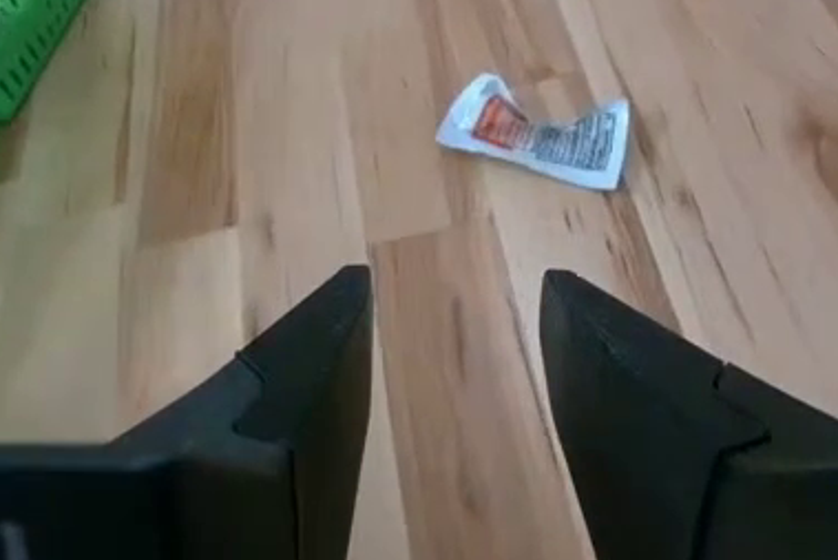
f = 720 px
the stray packet near (533, 133) sideways correction - right 3.4 cm
range to the stray packet near (533, 133) - 24.8 cm
